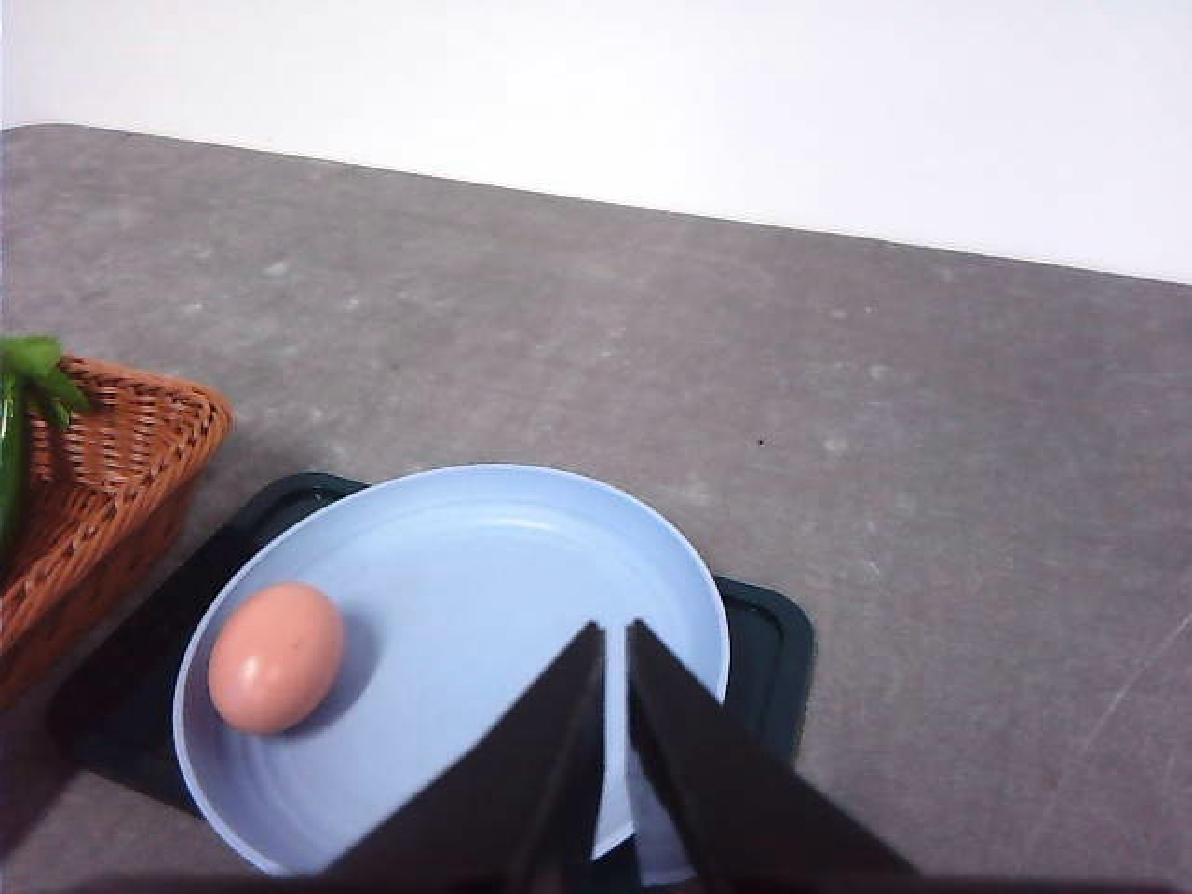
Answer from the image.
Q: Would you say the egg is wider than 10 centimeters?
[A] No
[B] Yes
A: [A]
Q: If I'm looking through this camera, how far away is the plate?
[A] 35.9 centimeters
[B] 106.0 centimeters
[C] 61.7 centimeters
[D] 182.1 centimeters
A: [A]
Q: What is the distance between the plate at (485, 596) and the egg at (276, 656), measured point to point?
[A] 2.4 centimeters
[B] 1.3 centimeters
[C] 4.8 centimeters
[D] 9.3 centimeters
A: [D]
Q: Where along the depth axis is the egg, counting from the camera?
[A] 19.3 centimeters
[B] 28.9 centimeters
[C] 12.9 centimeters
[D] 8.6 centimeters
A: [B]
